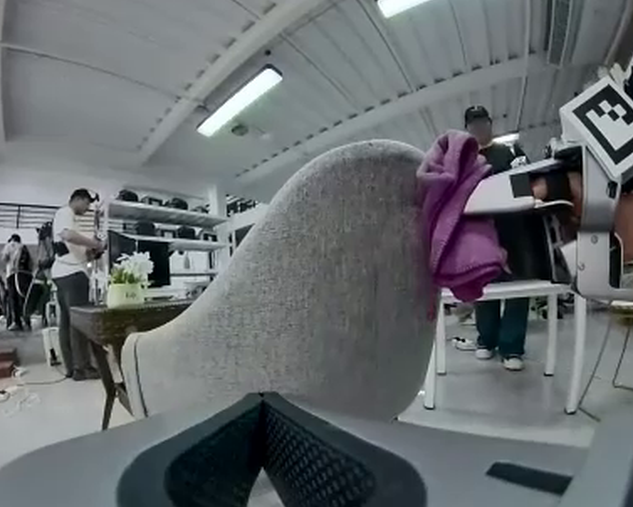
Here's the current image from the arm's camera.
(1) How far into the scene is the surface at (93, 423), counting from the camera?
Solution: 2.9 ft.
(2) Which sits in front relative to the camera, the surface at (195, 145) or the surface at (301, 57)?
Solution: The surface at (301, 57).
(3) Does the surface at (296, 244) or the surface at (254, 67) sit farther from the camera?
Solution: The surface at (254, 67).
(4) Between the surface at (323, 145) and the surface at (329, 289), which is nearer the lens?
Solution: The surface at (329, 289).
